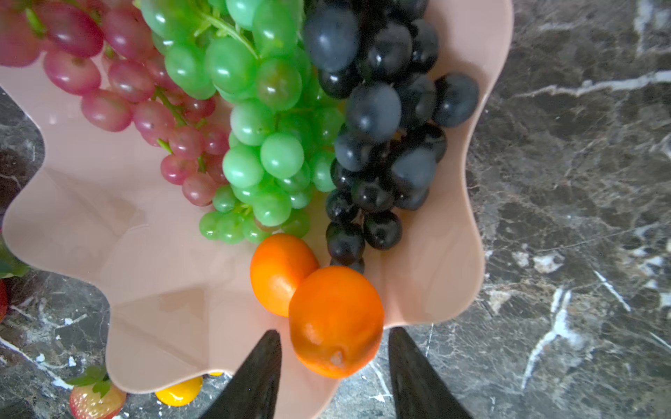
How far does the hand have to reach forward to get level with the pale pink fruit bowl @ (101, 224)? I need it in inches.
2.7in.
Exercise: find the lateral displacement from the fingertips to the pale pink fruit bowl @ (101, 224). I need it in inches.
Left 5.8in.
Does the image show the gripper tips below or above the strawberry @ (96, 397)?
Above.
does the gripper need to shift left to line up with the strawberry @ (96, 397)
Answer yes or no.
Yes.
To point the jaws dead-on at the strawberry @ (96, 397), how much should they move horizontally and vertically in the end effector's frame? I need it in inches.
Left 7.5in; down 5.0in.
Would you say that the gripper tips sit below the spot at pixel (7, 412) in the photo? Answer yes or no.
No.
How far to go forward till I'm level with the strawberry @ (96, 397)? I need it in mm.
44mm.
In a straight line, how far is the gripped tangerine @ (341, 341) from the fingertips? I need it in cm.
0.9cm.
